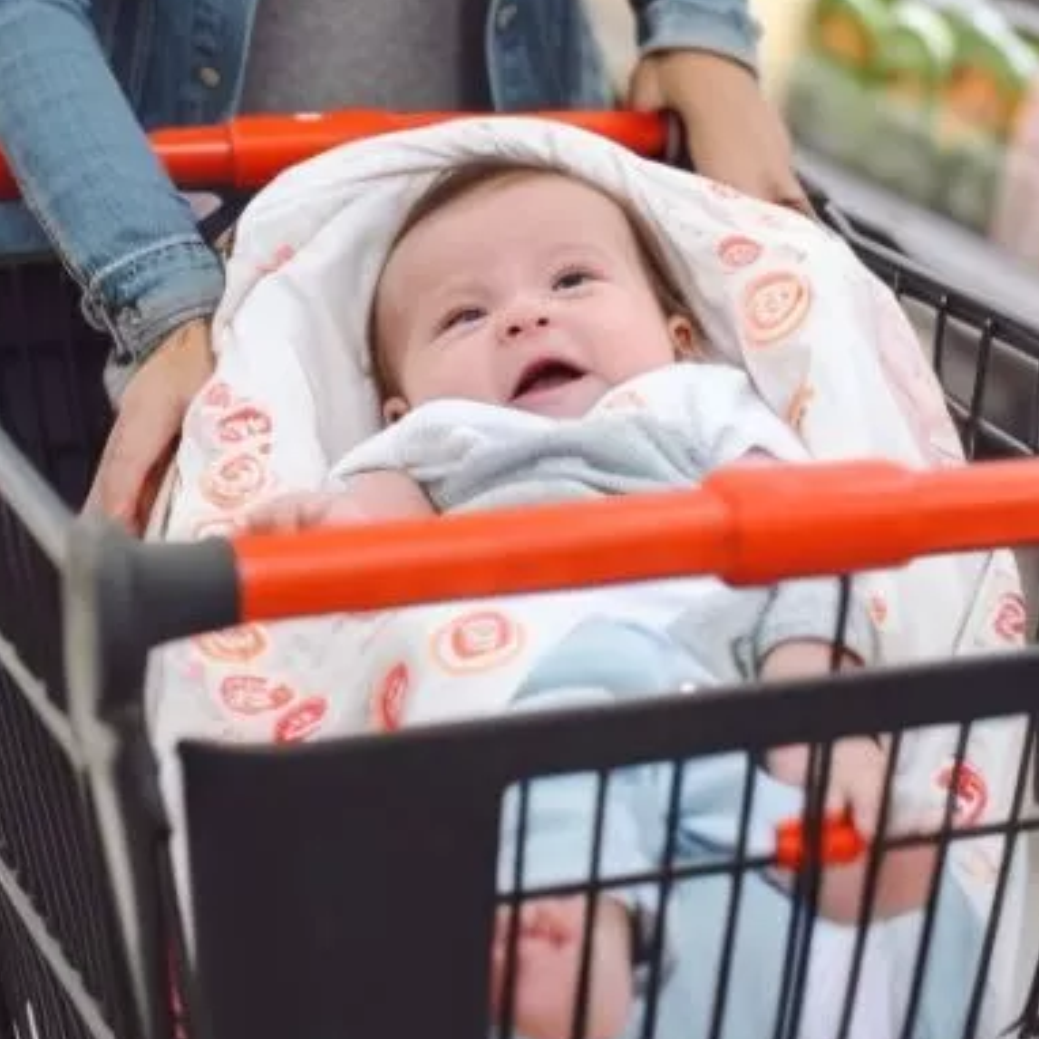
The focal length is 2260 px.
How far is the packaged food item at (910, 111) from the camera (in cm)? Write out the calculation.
Opposite edges: (925, 1), (916, 197)
Real size ≈ 29.4 cm
Size in the image = √((925 - 916)² + (197 - 1)²) = 196 px
Distance = focal length · real size / size in the image = 2260 · 29.4 / 196 = 339.0 cm
